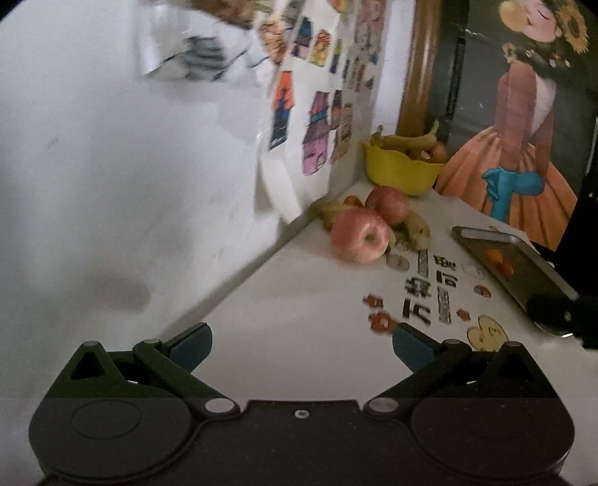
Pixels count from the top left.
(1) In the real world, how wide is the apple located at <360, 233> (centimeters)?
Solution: About 7 centimeters across.
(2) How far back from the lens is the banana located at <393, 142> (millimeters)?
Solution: Its depth is about 619 millimeters.
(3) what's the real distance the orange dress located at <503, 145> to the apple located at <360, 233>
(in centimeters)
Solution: That's roughly 85 centimeters.
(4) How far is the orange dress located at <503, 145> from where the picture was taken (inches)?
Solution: It's 29 inches away.
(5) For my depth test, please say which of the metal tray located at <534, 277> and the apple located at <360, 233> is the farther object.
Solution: The farther one is the metal tray.
